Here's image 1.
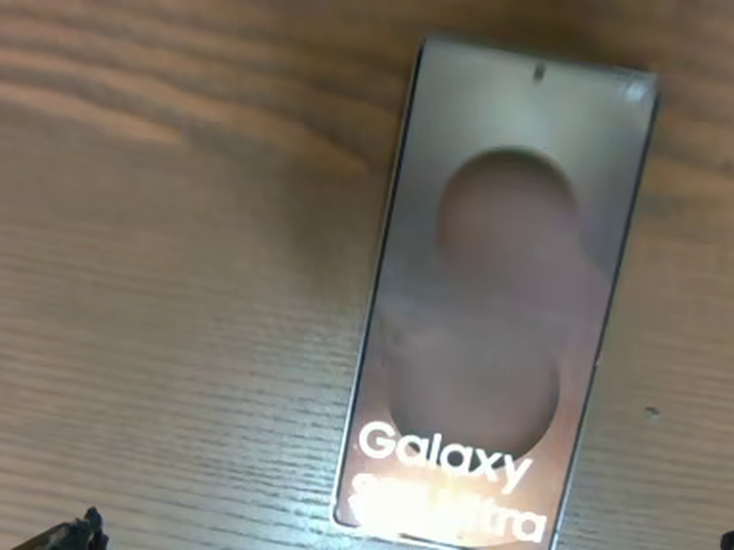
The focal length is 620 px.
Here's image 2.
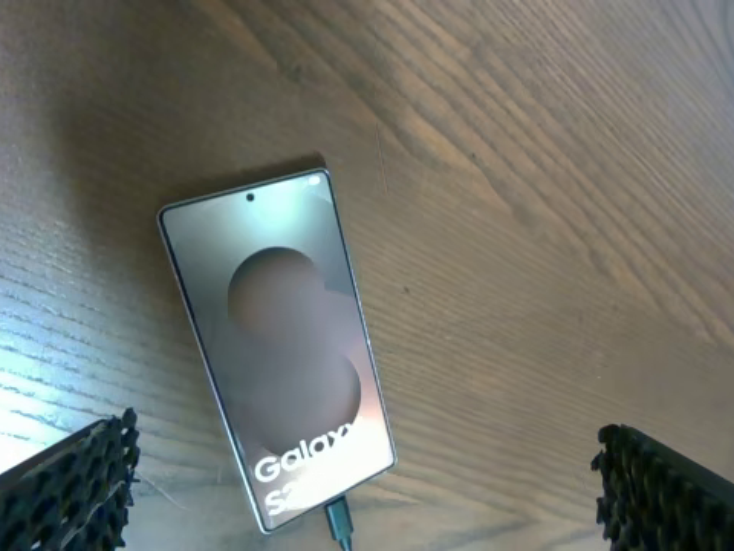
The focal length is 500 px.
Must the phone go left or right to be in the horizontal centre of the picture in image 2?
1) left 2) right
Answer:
2) right
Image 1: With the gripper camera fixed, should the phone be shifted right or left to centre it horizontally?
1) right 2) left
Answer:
2) left
